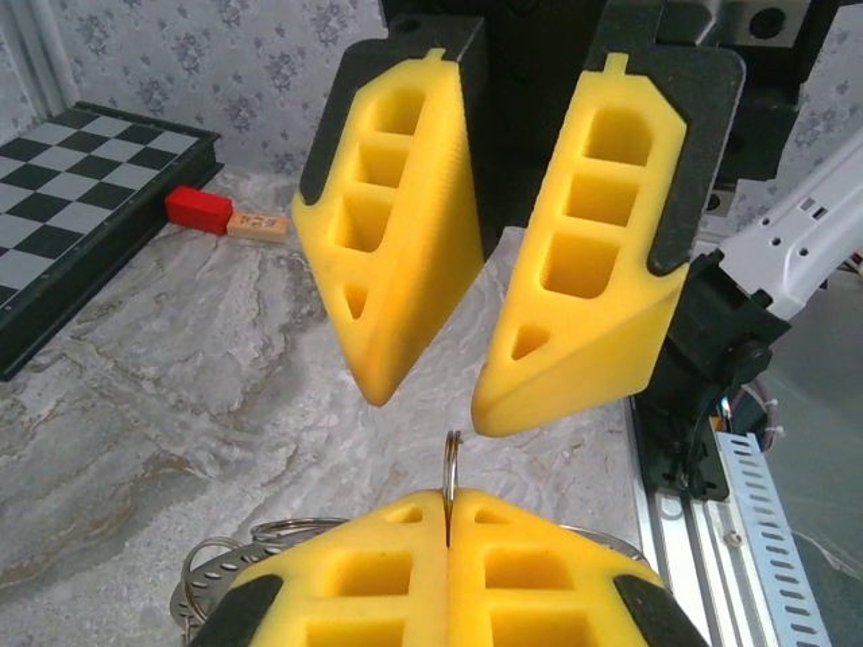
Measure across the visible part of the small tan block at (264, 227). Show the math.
True size ≈ 6.2 cm
Edges: (228, 223), (287, 230)
Size in the image = √((287 - 228)² + (230 - 223)²) = 59 px
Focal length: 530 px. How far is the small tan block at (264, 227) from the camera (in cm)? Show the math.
Depth = focal length · true size / size in the image = 530 · 6.2 / 59 = 55.7 cm
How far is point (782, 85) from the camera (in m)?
0.110
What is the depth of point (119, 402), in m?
0.409
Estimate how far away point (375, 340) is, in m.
0.091
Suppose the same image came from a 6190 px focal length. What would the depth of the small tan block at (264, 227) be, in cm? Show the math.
Depth = focal length · true size / size in the image = 6190 · 6.2 / 59 = 650.5 cm
